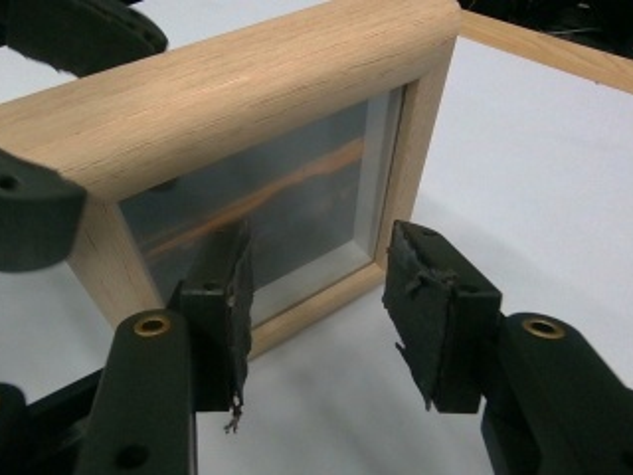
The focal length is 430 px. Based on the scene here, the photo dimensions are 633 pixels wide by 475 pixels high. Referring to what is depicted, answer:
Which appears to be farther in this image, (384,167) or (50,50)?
(384,167)

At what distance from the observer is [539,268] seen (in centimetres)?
21.2

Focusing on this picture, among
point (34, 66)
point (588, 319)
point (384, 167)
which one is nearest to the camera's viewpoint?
point (384, 167)

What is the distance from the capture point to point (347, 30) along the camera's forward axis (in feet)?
0.36

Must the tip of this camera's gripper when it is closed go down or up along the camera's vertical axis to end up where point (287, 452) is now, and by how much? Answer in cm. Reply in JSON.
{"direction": "down", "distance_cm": 7.0}

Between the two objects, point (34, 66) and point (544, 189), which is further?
point (34, 66)

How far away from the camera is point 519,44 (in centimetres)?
40.3

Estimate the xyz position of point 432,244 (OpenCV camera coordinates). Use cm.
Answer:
(2.1, 0.1, 8.2)

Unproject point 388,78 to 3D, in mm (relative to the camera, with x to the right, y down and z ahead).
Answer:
(19, -42, 116)

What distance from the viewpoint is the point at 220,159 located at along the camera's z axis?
102 millimetres

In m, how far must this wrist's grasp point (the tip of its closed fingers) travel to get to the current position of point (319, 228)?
0.04

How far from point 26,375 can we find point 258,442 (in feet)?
0.34

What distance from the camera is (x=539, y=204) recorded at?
0.24 meters

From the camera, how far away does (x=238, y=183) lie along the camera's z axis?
99 mm

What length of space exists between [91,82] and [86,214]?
0.03 m

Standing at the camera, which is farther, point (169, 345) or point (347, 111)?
point (347, 111)

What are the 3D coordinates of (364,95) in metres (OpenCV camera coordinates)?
(0.013, -0.038, 0.116)

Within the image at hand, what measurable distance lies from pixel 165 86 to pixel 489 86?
0.28 meters

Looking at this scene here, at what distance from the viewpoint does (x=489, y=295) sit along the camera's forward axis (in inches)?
2.68

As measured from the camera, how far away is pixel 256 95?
0.316 ft

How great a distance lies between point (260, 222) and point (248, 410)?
0.282 feet

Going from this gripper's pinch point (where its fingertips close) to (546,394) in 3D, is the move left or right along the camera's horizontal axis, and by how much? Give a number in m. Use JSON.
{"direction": "right", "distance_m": 0.029}

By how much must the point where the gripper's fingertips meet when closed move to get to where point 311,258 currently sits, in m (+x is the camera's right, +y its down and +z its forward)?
(-0.001, -0.001, 0.046)

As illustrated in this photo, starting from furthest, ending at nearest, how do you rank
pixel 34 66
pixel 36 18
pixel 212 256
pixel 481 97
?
pixel 34 66, pixel 481 97, pixel 36 18, pixel 212 256

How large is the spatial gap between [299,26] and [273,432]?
0.449 ft

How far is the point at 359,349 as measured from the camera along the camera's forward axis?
7.20 inches

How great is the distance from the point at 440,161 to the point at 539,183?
5.4 cm
